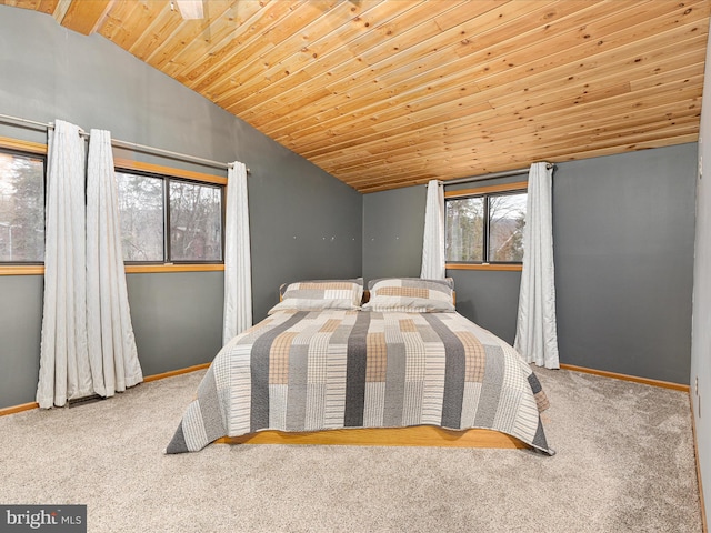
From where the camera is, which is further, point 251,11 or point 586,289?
point 586,289

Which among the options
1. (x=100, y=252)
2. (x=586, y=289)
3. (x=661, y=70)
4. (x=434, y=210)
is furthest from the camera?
(x=434, y=210)

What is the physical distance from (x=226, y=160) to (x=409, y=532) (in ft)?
10.5

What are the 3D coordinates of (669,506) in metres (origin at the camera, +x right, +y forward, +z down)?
(1.29, 1.38, 0.99)

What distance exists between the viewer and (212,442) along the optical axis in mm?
1802

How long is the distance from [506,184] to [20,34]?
160 inches

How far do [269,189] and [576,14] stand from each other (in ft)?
9.18

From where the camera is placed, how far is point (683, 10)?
162cm

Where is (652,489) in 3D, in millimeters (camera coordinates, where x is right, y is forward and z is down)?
(1310, 1483, 982)

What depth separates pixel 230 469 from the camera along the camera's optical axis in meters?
1.61

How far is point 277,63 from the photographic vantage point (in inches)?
94.0

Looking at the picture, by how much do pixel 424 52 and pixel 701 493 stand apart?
102 inches

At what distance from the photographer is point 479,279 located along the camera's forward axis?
375cm

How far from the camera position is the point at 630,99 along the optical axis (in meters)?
2.26

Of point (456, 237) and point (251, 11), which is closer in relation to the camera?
point (251, 11)

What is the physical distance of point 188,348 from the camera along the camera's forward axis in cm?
306

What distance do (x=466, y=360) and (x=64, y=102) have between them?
3192 millimetres

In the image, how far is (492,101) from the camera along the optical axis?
8.04ft

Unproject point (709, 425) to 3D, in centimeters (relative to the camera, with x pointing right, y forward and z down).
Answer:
(134, 127, 60)

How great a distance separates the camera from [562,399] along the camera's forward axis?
2.49 meters

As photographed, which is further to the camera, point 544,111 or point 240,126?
point 240,126

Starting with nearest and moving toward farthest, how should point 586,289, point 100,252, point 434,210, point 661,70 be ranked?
point 661,70 → point 100,252 → point 586,289 → point 434,210

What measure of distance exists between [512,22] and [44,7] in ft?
9.82
